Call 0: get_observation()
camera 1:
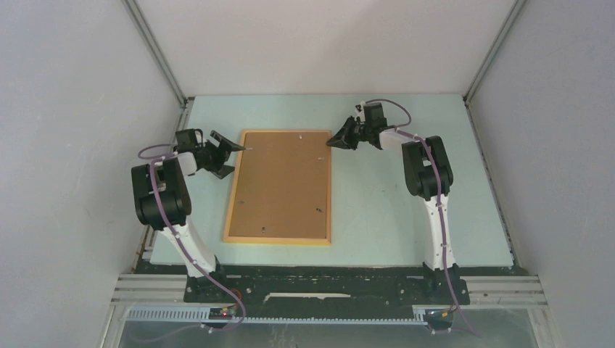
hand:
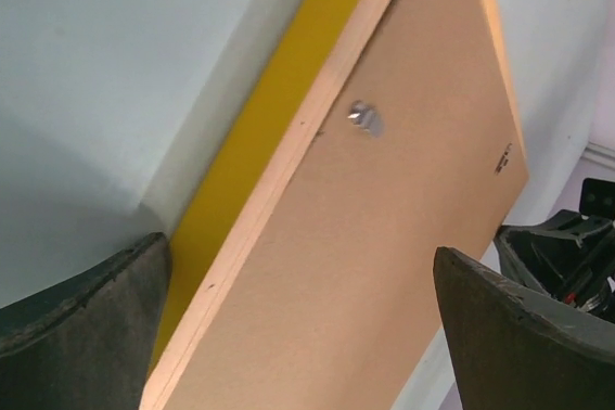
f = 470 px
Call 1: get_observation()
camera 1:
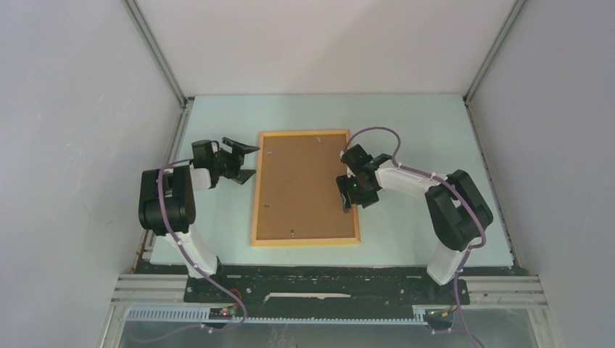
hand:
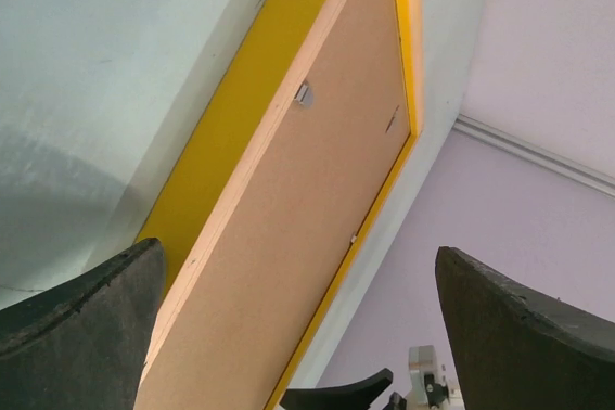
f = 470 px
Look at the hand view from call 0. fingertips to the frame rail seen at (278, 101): 1.9 in
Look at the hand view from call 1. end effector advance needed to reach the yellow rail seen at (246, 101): 1.7 in
